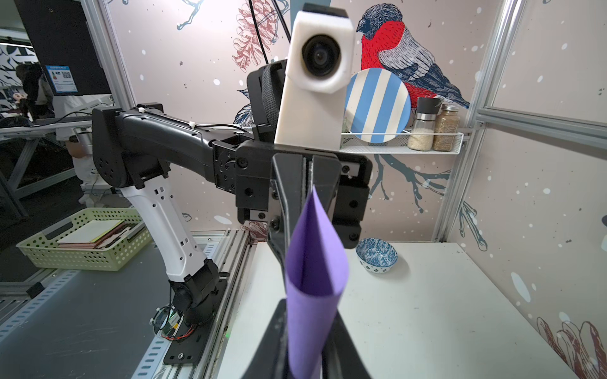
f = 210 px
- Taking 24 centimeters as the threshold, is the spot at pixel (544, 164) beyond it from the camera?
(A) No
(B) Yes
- B
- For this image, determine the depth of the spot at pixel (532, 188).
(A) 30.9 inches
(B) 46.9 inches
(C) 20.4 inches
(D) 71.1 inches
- C
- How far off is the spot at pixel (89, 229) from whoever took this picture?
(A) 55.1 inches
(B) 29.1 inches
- B
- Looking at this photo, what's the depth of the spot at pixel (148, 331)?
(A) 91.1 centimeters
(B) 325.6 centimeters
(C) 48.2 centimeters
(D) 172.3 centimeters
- C
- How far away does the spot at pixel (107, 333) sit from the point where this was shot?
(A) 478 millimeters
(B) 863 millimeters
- A
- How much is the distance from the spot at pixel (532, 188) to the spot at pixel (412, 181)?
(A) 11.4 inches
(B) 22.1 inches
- A
